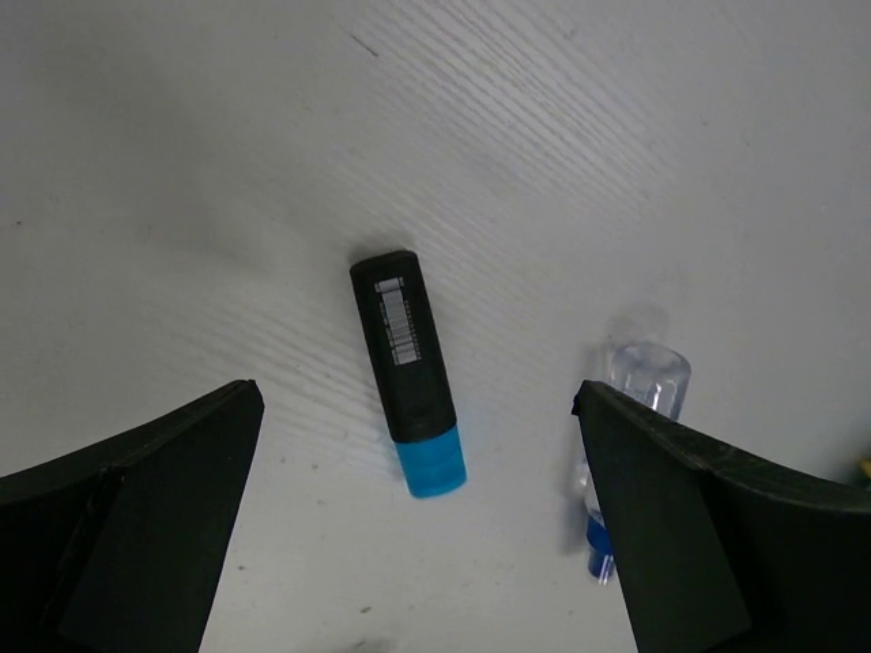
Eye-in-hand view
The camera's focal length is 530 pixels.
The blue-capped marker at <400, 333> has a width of 25 millimetres.
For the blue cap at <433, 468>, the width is 25 millimetres.
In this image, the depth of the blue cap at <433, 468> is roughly 215 millimetres.
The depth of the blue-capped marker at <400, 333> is 188 millimetres.
